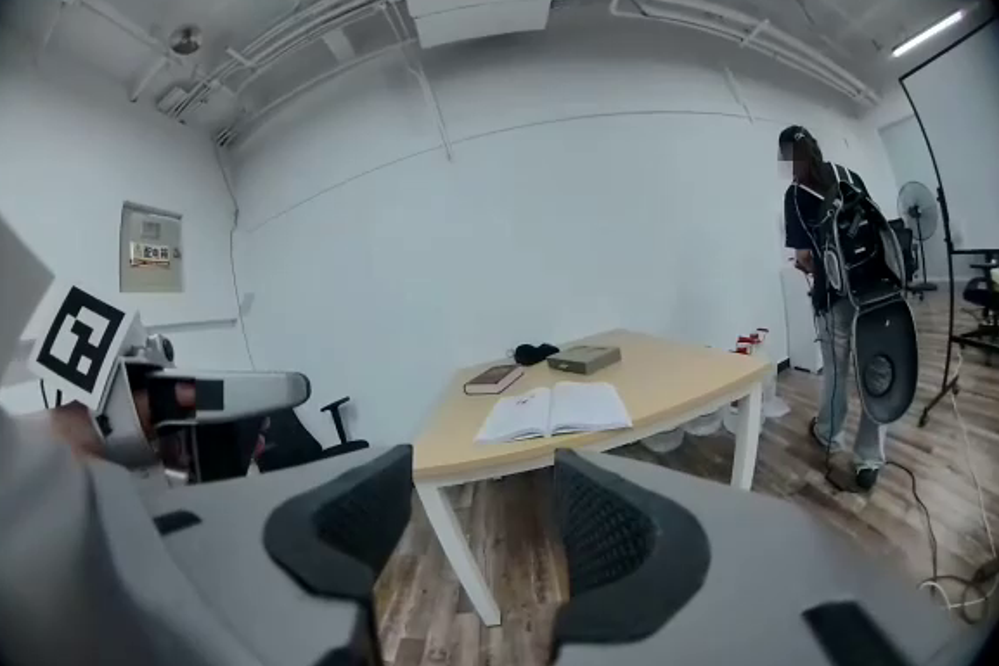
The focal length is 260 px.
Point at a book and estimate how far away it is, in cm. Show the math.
Pixel: (542, 412)
Endpoints: (486, 417), (622, 402)
Size in pixels = sqrt((622 - 486)**2 + (417 - 402)**2) = 137 px
Actual size ~ 36.0 cm
Depth = focal length * actual size / size in pixels = 260 * 36.0 / 137 = 68.3 cm
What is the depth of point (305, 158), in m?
1.466
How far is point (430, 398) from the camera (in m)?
1.549
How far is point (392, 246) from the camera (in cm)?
148.6
